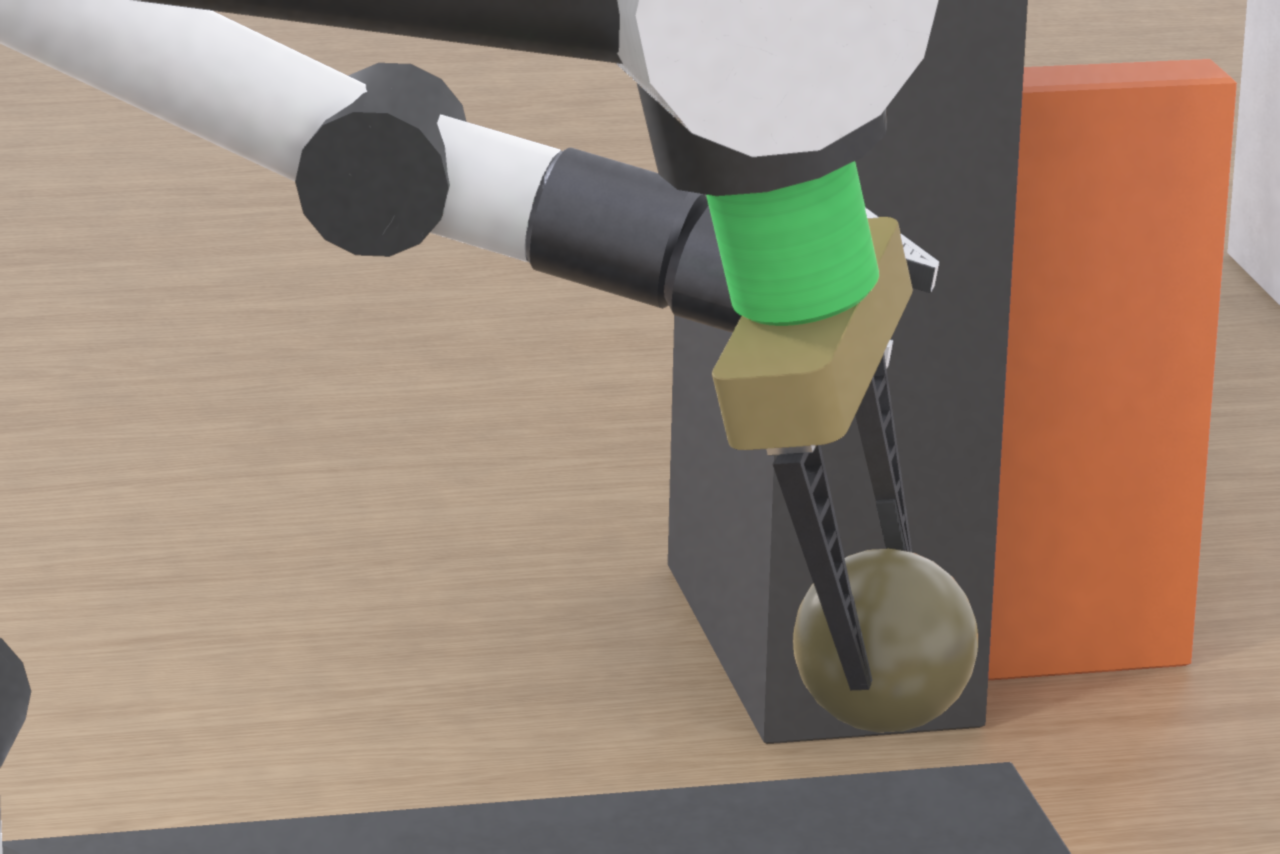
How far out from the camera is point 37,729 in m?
3.64

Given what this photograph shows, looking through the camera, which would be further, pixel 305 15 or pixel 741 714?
pixel 741 714

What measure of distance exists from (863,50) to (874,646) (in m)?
0.23

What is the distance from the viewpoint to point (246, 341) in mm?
4508

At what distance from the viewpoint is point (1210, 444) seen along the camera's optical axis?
4.30 meters

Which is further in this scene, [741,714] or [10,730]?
[741,714]

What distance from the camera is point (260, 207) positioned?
491.0cm

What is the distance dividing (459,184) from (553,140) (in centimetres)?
350.7

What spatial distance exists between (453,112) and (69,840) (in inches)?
15.99

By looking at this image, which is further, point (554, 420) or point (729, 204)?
point (554, 420)

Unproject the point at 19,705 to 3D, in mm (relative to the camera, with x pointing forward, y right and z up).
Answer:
(1765, -259, -116)

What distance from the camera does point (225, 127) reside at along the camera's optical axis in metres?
1.66

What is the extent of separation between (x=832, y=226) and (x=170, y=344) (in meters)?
3.11

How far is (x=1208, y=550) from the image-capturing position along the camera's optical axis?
404.9 cm

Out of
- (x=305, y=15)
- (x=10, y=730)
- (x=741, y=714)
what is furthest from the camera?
(x=741, y=714)

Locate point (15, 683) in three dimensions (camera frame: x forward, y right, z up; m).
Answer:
(1.765, -0.260, -0.107)

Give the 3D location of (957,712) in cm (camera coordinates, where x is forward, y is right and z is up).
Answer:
(366.5, 27.5, -24.7)

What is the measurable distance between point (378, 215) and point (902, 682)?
1.019 ft

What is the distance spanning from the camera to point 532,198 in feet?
5.44

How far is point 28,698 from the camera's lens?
178.0cm

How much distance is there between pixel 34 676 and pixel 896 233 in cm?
232.9

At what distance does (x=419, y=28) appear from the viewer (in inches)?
53.88

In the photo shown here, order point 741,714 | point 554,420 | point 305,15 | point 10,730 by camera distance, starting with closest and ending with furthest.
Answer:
point 305,15 < point 10,730 < point 741,714 < point 554,420
